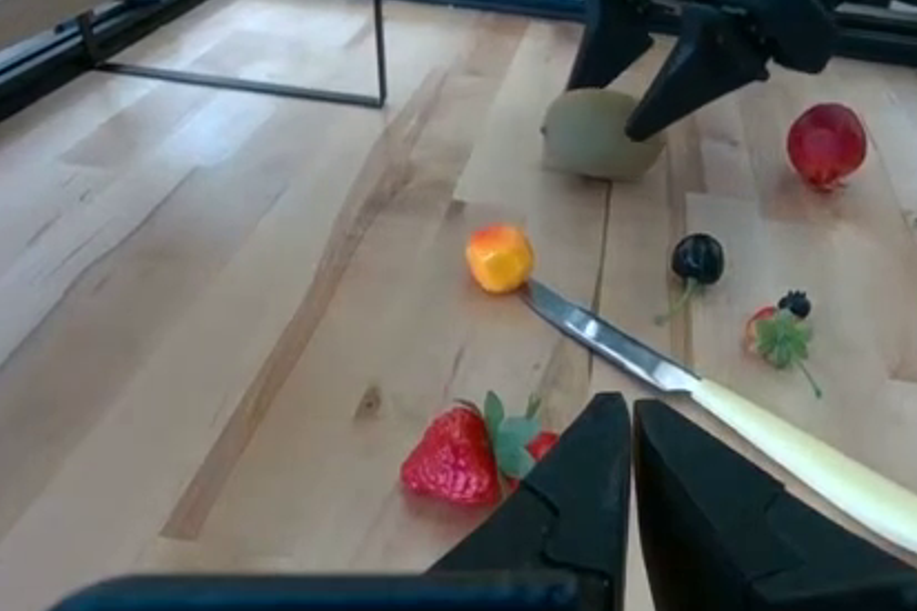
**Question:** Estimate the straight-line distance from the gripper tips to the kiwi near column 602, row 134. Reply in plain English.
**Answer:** That's about 316 millimeters.

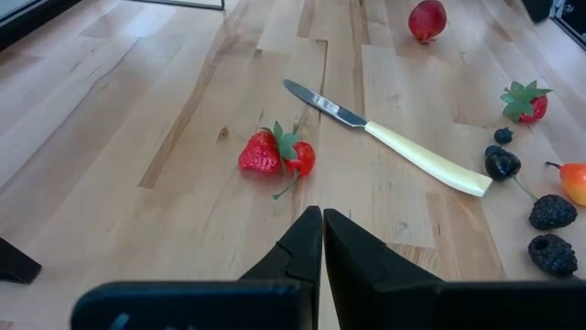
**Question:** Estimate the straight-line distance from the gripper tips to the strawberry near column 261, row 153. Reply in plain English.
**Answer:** That's about 120 millimeters.

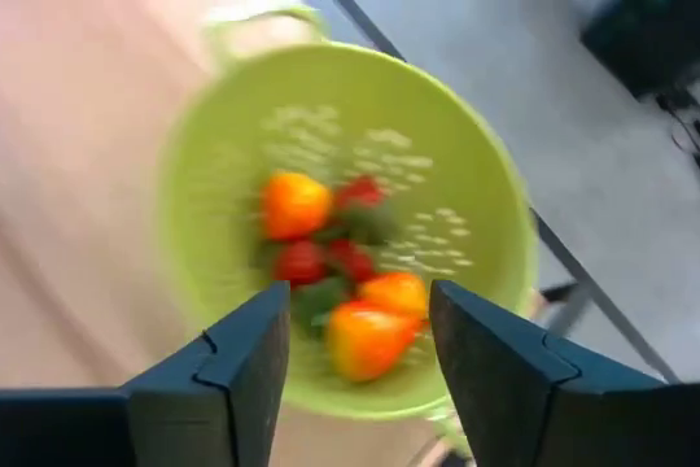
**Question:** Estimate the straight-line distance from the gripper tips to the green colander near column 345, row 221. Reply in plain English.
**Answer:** That's about 95 millimeters.

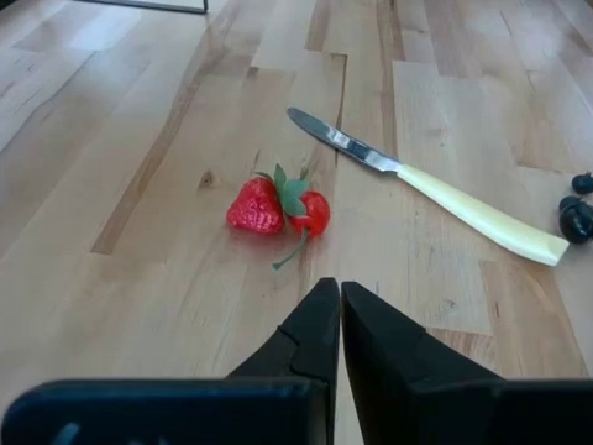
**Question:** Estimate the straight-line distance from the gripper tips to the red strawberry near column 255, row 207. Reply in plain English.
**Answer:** That's about 121 millimeters.

